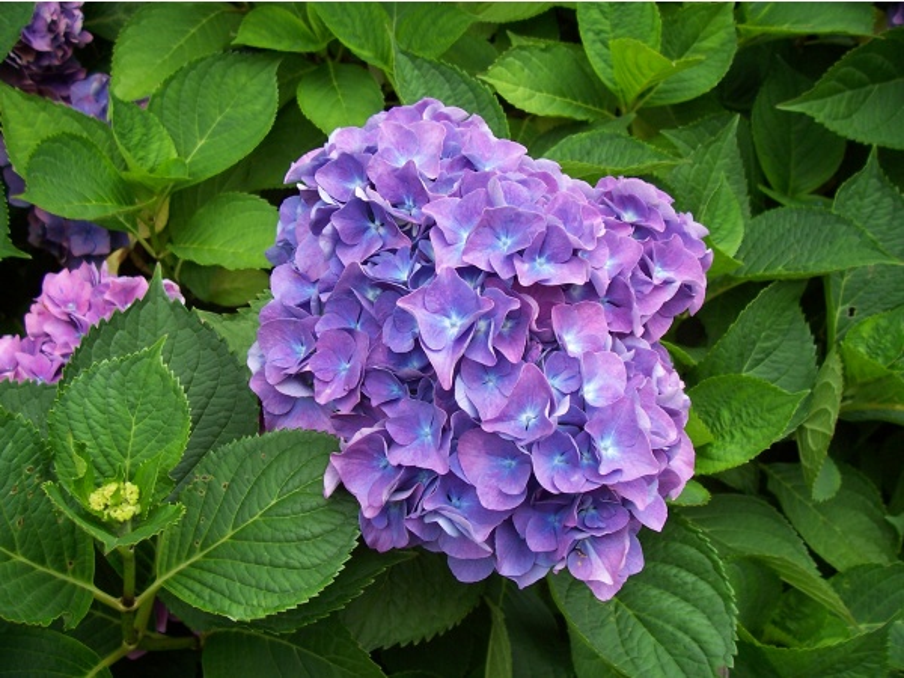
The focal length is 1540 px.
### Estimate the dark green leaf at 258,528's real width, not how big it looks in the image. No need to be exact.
roughly 0.08 metres

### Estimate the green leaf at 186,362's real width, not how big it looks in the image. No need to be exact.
roughly 0.07 metres

